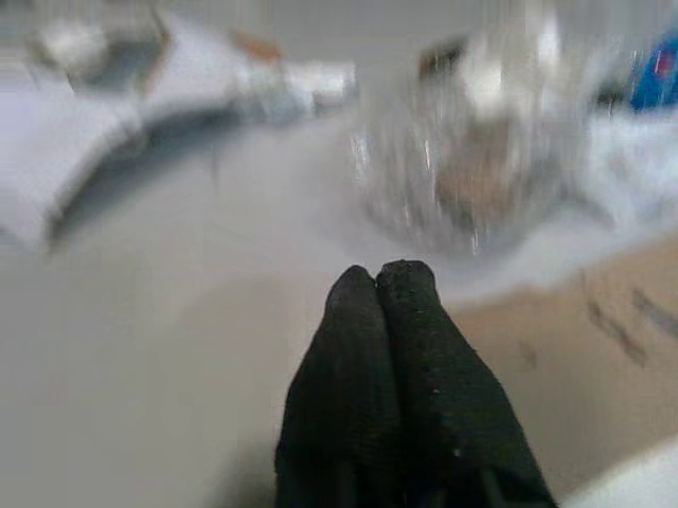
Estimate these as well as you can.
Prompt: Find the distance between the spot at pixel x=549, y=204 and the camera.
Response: 0.191 m

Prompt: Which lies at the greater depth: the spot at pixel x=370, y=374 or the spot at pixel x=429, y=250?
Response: The spot at pixel x=429, y=250

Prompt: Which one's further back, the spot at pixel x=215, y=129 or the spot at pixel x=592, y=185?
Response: The spot at pixel x=215, y=129

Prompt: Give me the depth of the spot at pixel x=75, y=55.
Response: 0.277 m

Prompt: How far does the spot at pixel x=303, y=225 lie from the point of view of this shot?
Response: 0.205 m

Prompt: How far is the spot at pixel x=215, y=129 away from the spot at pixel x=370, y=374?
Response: 0.254 m

